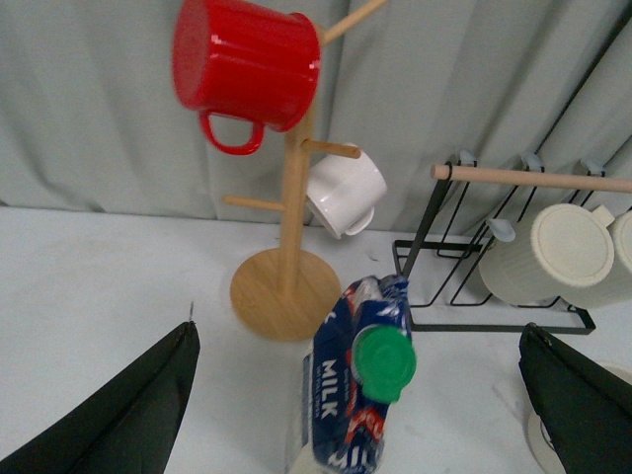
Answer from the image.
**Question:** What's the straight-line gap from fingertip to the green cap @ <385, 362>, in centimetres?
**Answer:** 9.1 centimetres

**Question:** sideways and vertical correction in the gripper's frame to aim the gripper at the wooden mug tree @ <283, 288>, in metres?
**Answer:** 0.043 metres to the left, then 0.184 metres down

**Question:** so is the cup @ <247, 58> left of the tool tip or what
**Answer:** yes

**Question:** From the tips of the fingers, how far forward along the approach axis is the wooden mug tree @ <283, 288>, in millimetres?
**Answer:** 264 millimetres

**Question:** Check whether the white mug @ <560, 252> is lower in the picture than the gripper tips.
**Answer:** no

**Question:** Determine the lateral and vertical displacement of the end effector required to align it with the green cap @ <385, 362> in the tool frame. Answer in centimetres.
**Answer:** 2.3 centimetres to the right, then 7.0 centimetres down

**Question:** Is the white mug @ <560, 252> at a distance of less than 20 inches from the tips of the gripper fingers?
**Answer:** yes

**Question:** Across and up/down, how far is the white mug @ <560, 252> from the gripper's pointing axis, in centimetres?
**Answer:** 19.0 centimetres to the right, then 9.6 centimetres down

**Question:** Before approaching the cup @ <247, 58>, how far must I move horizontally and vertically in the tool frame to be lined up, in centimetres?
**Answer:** 4.4 centimetres to the left, then 5.0 centimetres up

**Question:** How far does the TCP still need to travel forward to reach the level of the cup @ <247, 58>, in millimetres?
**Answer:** 148 millimetres

